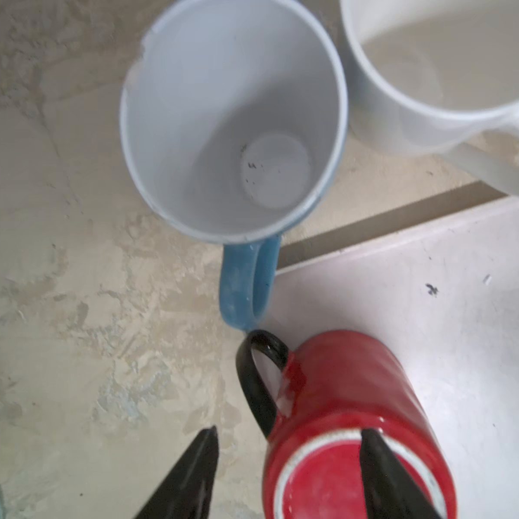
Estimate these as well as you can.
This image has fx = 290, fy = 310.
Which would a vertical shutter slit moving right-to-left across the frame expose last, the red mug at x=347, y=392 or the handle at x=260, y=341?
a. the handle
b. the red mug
a. the handle

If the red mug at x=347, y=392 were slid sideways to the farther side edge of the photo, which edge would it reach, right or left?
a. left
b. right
a. left

